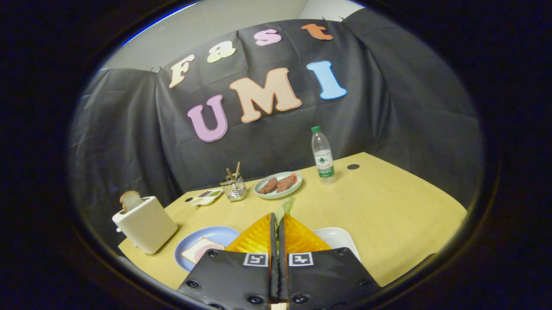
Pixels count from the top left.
- Does the spot at (230, 234) appear closer to the camera than the spot at (356, 127) in this picture? (yes/no)
- yes
- Tell me how far into the scene the spot at (340, 207) sits, measured from the camera. Round it.
- It's roughly 14in from the lens.
- The spot at (372, 232) or the spot at (399, 158), farther from camera?
- The spot at (399, 158) is the farther one.
- Please tell me the depth of the spot at (278, 197) as seen from the camera. Round it.
- It's about 20in away.
- please estimate depth for the spot at (305, 71)
Round it.
- Around 27in.
- Next, the distance between the spot at (340, 207) and the spot at (230, 234). Round it.
- Roughly 12in.
